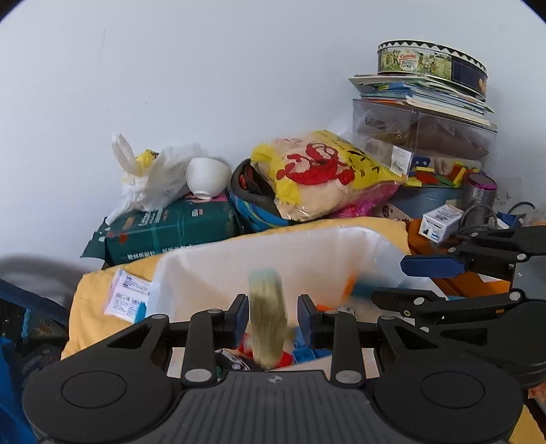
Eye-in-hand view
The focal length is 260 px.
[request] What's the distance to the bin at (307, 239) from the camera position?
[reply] 11.9 in.
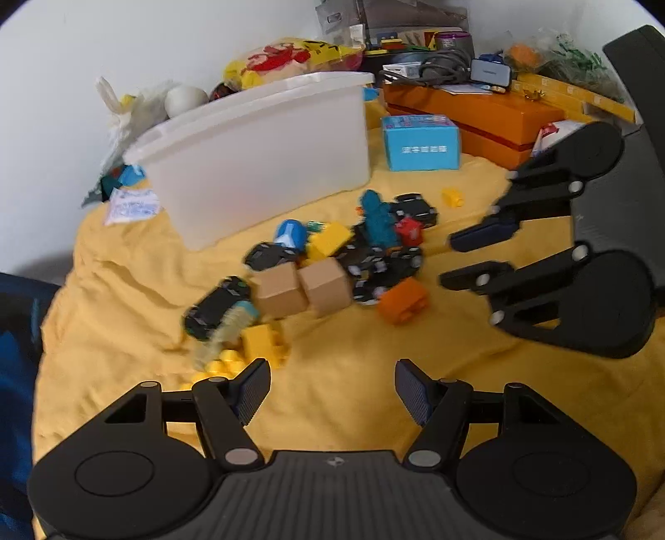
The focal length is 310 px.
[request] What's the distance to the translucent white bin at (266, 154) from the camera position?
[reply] 11.1 in.
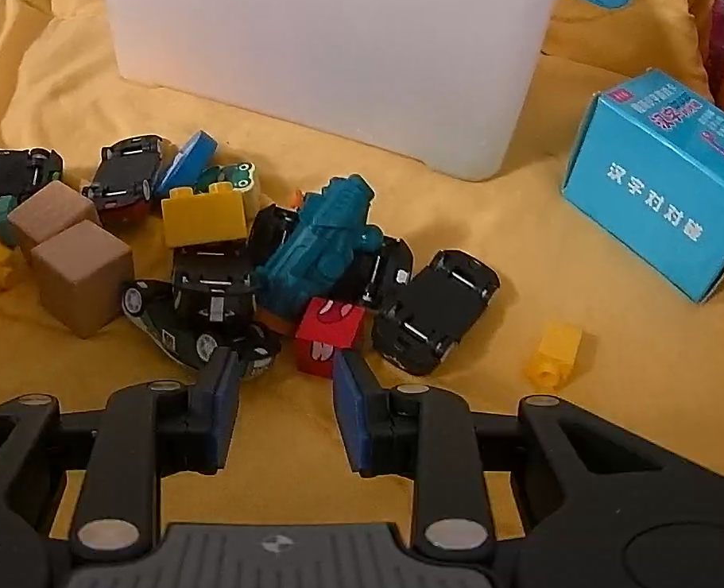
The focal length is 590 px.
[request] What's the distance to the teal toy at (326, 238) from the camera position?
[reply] 8.1 in.
